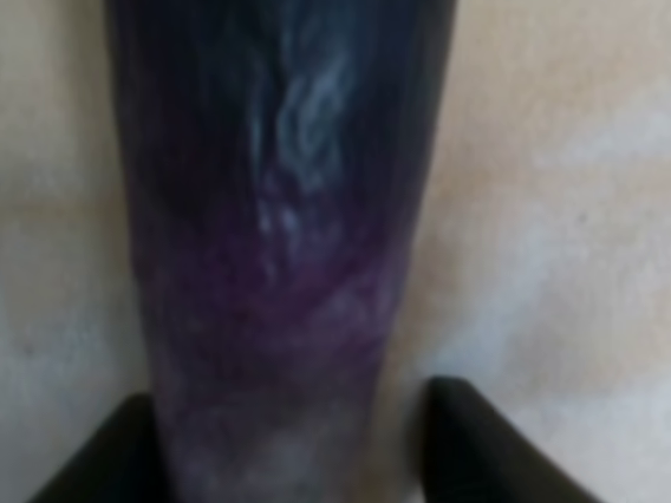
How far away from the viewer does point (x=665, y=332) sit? ~122 mm
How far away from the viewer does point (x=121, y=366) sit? ~114 mm
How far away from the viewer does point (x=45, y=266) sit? ~111 mm
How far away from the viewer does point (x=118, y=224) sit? ~110 mm
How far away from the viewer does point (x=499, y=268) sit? ~117 mm
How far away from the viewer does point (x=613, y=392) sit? ~123 mm
